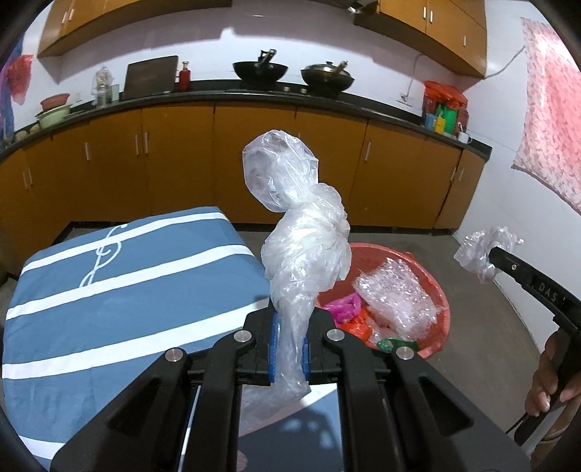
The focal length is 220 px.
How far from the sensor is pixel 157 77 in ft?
3.411

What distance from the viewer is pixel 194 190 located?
3.550 ft

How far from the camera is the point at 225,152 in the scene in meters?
0.998

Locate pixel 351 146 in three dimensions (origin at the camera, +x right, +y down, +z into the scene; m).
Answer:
(0.319, -0.463, 1.067)

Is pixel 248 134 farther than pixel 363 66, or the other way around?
pixel 363 66

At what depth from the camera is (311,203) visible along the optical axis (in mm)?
129

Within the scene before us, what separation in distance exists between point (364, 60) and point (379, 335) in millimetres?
1755

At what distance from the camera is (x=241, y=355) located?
0.231 ft

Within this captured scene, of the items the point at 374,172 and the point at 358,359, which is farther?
the point at 374,172

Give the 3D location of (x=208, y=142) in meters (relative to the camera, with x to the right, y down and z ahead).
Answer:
(-0.386, -0.443, 0.953)

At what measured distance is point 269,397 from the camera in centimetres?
9.4

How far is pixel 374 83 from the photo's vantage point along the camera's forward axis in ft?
4.364

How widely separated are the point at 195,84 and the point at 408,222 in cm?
177.5

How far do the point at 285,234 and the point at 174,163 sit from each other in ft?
3.599

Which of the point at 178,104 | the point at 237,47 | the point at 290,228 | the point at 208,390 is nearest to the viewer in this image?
the point at 208,390

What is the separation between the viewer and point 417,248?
137.4 cm

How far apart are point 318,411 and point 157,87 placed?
1.762 m

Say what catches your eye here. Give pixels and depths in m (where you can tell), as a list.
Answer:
- basin (439, 308): 0.337 m
- long twisted clear plastic bag (297, 232)
